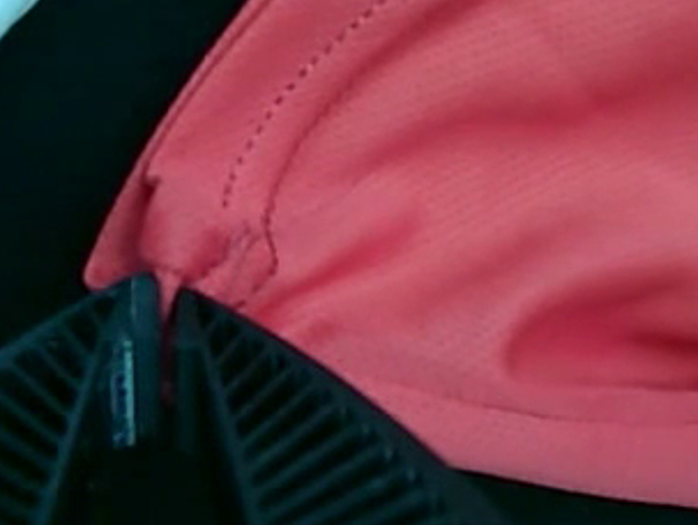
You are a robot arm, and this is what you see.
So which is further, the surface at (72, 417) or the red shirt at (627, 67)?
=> red shirt at (627, 67)
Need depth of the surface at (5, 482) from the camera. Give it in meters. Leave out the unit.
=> 0.095
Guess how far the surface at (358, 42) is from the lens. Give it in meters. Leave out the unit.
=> 0.133
